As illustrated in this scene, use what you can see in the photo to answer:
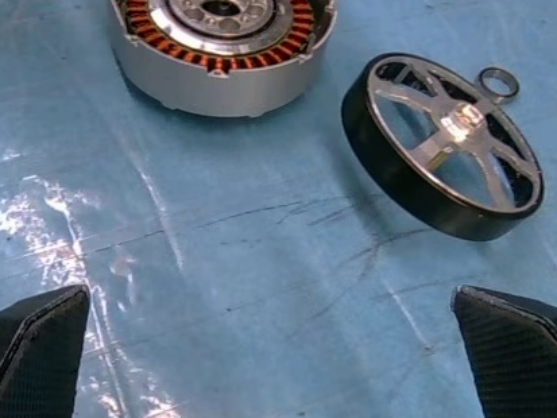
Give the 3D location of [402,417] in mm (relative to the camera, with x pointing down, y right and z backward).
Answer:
(67, 40, -170)

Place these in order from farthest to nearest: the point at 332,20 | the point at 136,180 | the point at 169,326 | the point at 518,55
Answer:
1. the point at 518,55
2. the point at 332,20
3. the point at 136,180
4. the point at 169,326

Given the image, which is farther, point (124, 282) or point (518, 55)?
point (518, 55)

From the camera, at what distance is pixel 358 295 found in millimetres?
191

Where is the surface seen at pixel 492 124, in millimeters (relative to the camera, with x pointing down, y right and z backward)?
(-34, 88, -234)

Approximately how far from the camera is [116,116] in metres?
0.212

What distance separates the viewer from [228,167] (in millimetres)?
210

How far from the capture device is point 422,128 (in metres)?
0.234

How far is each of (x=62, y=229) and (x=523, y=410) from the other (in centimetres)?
14.9

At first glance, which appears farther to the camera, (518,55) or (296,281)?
(518,55)

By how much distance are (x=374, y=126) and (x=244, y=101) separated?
50mm

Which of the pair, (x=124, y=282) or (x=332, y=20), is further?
(x=332, y=20)

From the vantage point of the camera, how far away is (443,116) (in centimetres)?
20.6

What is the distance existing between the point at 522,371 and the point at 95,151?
0.164 metres

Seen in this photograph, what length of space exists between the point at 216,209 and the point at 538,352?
132 millimetres

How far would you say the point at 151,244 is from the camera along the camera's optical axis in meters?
0.184

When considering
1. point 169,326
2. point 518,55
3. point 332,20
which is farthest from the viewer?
point 518,55

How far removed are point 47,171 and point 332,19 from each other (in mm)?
125

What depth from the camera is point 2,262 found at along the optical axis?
0.168 meters

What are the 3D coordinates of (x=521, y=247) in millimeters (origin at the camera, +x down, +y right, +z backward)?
(16, 95, -219)

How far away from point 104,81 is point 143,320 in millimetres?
108

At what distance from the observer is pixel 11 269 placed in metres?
0.167

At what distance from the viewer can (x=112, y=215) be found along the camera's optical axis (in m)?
0.187
